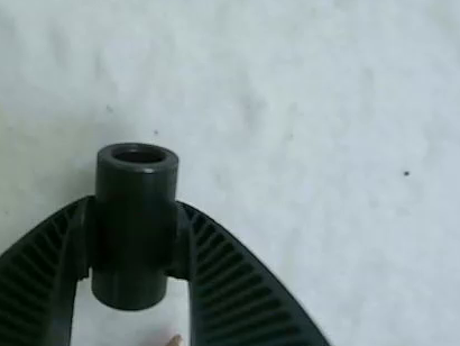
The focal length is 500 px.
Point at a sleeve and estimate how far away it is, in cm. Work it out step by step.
Position in the image: (136, 180)
Edges: (136, 143), (136, 310)
Span in the image = 310 - 143 = 167 px
True span: about 4.0 cm
Depth = focal length * true span / span in the image = 500 * 4.0 / 167 = 12.0 cm
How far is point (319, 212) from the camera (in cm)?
13.6
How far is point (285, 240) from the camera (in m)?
0.136
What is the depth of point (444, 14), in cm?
13.0
